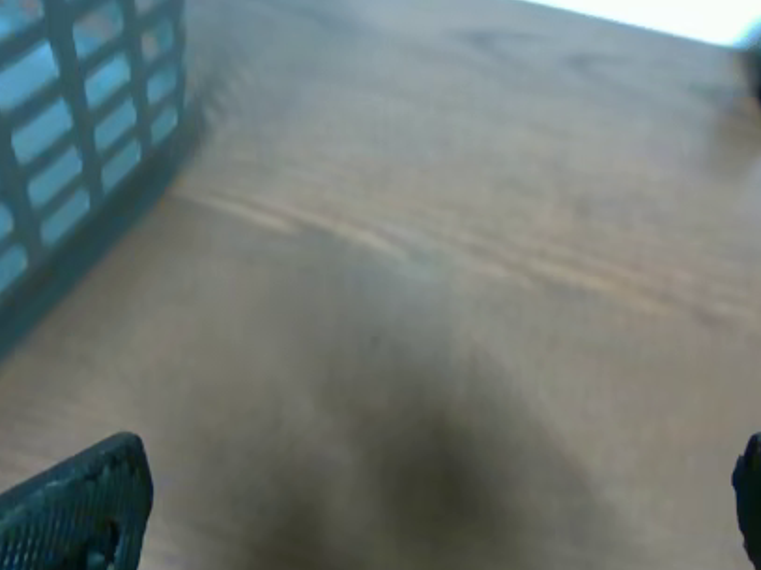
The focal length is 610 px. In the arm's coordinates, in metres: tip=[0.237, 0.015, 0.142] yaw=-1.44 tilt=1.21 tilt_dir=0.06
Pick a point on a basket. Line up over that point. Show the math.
Basket: at (12, 70)
Spot straight below the gripper: below the image
Gap right in the image ≈ -0.131 m
Gap up in the image ≈ 0.130 m
Image right, in the arm's axes = (cos(yaw), sin(yaw)) = (cos(-1.44), sin(-1.44)) = (0.130, -0.991)
Image up, in the arm's axes = (-sin(yaw), cos(yaw)) = (0.991, 0.130)
Move = gap right × image right + gap up × image up = -0.131 × (0.130, -0.991) + 0.130 × (0.991, 0.130) = (0.112, 0.147) m
New position = tip + move = (0.237, 0.015) + (0.112, 0.147) = (0.349, 0.162) m
Length of the move = √(0.112² + 0.147²) = 0.185 m
Lined up before the move (within 0.02 m)? 0.185 ≥ 0.02, so no
